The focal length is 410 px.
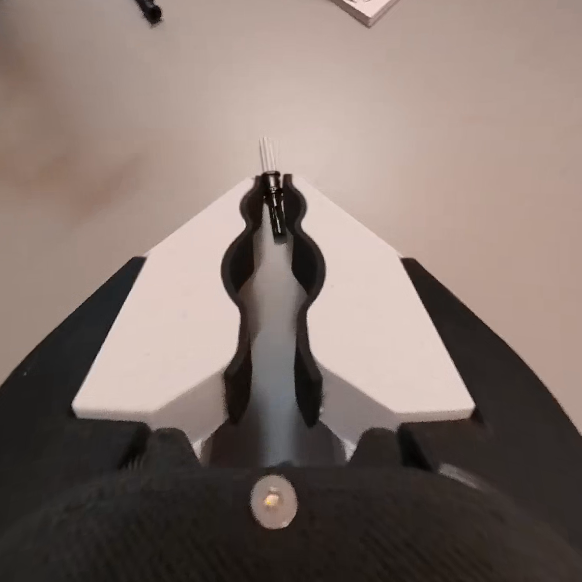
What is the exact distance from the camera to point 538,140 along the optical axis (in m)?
0.152

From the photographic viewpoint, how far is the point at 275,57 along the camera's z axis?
155 millimetres

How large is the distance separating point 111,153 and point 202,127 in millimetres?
38

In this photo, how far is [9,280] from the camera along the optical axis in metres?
0.148

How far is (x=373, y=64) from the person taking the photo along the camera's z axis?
0.507 ft

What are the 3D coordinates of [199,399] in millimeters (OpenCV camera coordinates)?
(-15, 17, 71)

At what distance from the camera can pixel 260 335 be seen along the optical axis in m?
0.146

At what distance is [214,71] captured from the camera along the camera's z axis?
154 mm

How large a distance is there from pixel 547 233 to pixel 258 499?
0.460 ft

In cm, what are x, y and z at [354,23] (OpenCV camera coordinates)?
(2.7, -11.4, 15.6)

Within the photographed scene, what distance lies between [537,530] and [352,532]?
2.2 centimetres

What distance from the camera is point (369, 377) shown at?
2.87 inches

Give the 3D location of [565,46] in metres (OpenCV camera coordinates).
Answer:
(0.111, -0.100, 0.154)

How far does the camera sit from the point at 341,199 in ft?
0.493

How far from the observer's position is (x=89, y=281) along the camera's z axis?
148 millimetres
